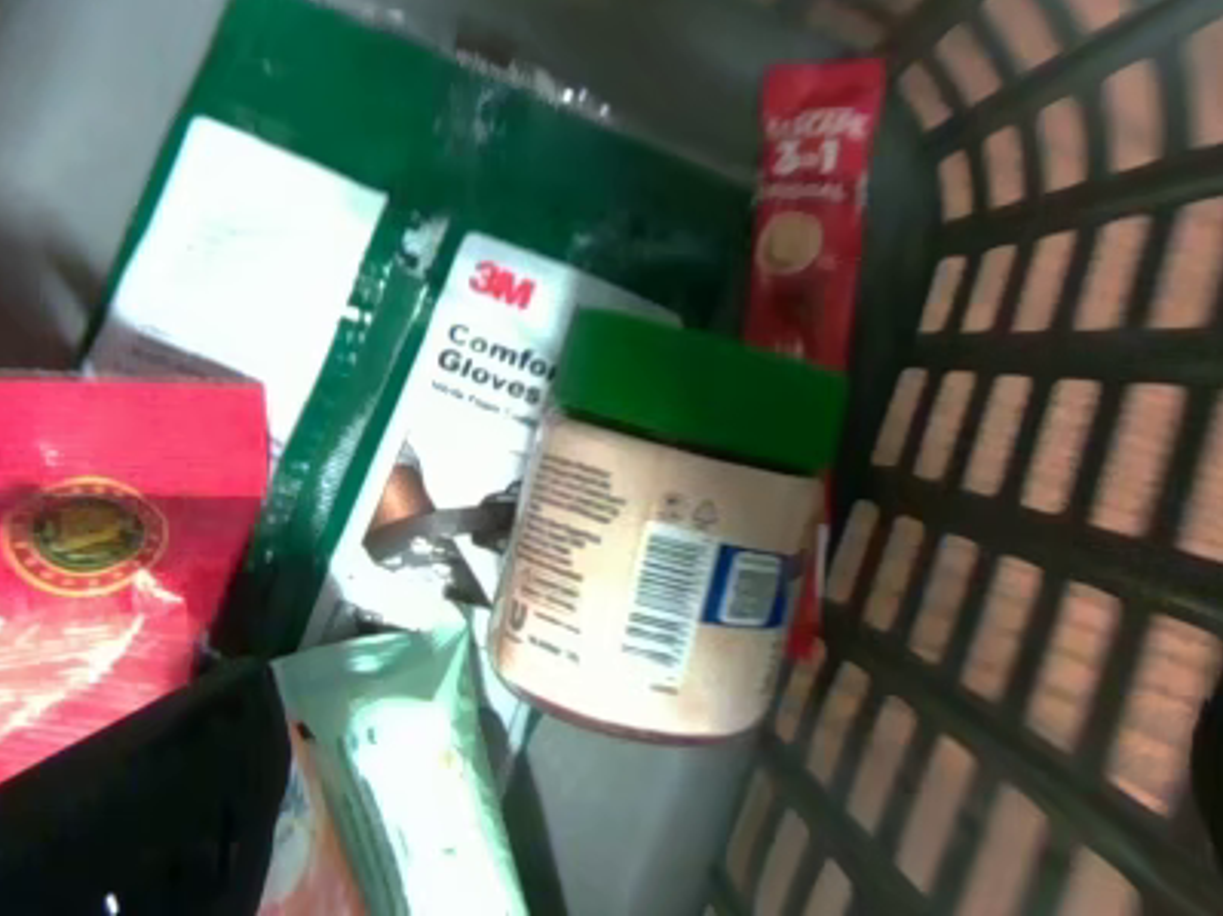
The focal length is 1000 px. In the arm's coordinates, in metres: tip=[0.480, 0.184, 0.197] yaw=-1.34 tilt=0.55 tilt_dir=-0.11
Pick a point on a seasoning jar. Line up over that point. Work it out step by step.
Seasoning jar: at (688, 439)
Spot straight below the gripper: (622, 562)
Offset right in the image ≈ 0.013 m
Offset up in the image ≈ 0.025 m
Image right, in the arm's axes = (cos(yaw), sin(yaw)) = (cos(-1.34), sin(-1.34)) = (0.229, -0.973)
Image up, in the arm's axes = (-sin(yaw), cos(yaw)) = (0.973, 0.229)
Move = offset right × image right + offset up × image up = 0.013 × (0.229, -0.973) + 0.025 × (0.973, 0.229) = (0.027, -0.007) m
New position = tip + move = (0.480, 0.184) + (0.027, -0.007) = (0.507, 0.177) m
Length of the move = √(0.027² + (-0.007)²) = 0.028 m
Lined up before the move (within 0.02 m)? 0.028 ≥ 0.02, so no
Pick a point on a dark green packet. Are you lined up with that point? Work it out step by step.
Dark green packet: at (485, 160)
Spot straight below the gripper: (622, 562)
Offset right in the image ≈ -0.031 m
Offset up in the image ≈ 0.094 m
Image right, in the arm's axes = (cos(yaw), sin(yaw)) = (cos(-1.34), sin(-1.34)) = (0.229, -0.973)
Image up, in the arm's axes = (-sin(yaw), cos(yaw)) = (0.973, 0.229)
Move = offset right × image right + offset up × image up = -0.031 × (0.229, -0.973) + 0.094 × (0.973, 0.229) = (0.084, 0.052) m
New position = tip + move = (0.480, 0.184) + (0.084, 0.052) = (0.564, 0.236) m
Length of the move = √(0.084² + 0.052²) = 0.099 m
Lined up (within 0.02 m)? 0.099 ≥ 0.02, so no
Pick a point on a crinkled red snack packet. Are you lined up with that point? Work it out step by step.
Crinkled red snack packet: at (1, 519)
Spot straight below the gripper: (622, 562)
Offset right in the image ≈ -0.123 m
Offset up in the image ≈ 0.006 m
Image right, in the arm's axes = (cos(yaw), sin(yaw)) = (cos(-1.34), sin(-1.34)) = (0.229, -0.973)
Image up, in the arm's axes = (-sin(yaw), cos(yaw)) = (0.973, 0.229)
Move = offset right × image right + offset up × image up = -0.123 × (0.229, -0.973) + 0.006 × (0.973, 0.229) = (-0.022, 0.121) m
New position = tip + move = (0.480, 0.184) + (-0.022, 0.121) = (0.458, 0.305) m
Length of the move = √((-0.022)² + 0.121²) = 0.123 m
Lined up (within 0.02 m)? 0.123 ≥ 0.02, so no
